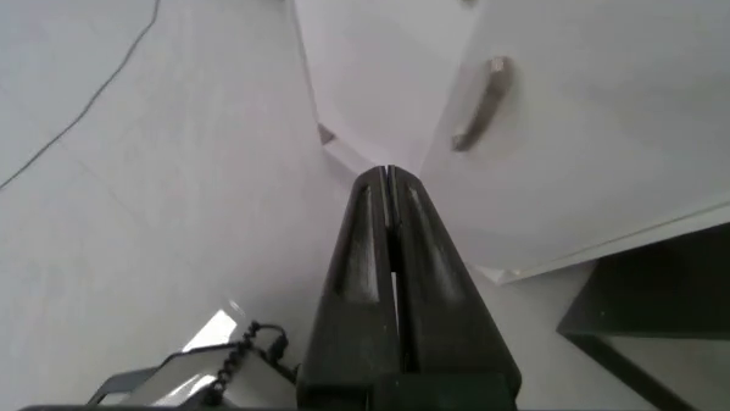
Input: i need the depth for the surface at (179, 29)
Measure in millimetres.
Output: 1216 mm
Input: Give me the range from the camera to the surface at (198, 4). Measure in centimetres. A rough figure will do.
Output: 123 cm
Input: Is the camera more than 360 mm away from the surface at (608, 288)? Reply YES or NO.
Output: YES
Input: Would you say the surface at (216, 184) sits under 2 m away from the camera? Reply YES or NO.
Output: YES
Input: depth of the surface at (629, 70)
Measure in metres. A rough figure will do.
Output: 0.32 m
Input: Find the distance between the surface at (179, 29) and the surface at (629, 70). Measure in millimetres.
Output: 1267 mm
